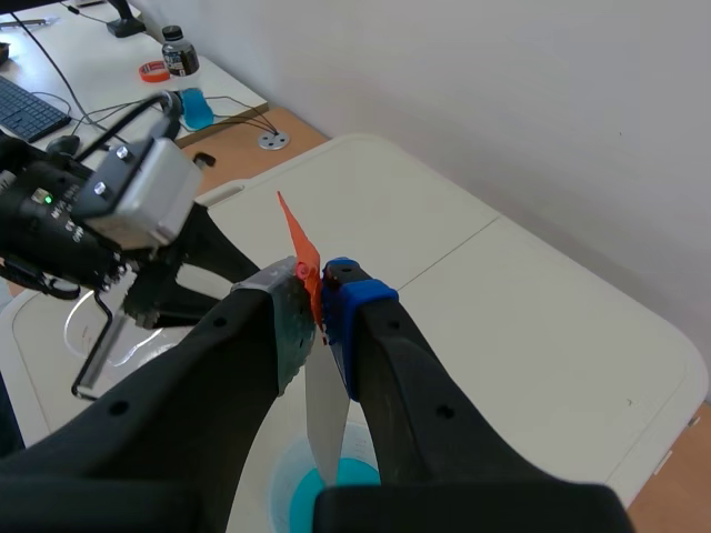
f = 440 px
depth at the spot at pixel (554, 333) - 17.1 inches
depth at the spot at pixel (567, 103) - 21.7 inches
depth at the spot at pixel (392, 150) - 24.8 inches
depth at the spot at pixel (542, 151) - 24.2 inches
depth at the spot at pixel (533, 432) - 14.7 inches
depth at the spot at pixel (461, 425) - 2.5 inches
